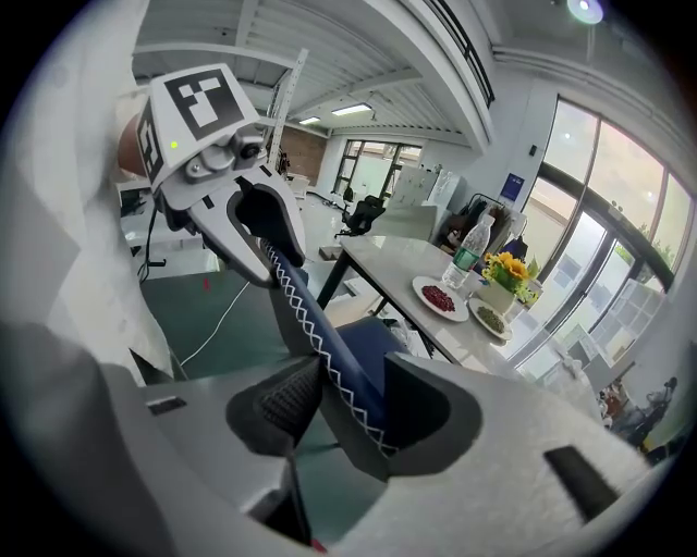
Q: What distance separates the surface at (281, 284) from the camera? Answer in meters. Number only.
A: 0.14
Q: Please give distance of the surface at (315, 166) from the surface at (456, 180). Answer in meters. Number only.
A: 5.67
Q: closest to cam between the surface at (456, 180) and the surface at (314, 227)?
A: surface at (456, 180)
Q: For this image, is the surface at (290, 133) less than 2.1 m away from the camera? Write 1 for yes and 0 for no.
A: 0
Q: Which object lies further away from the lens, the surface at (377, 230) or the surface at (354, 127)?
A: surface at (354, 127)
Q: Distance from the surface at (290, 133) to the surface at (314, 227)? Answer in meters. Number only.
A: 4.55
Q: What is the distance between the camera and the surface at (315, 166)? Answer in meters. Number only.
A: 6.10
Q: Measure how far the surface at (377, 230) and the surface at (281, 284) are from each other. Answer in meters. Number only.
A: 3.69
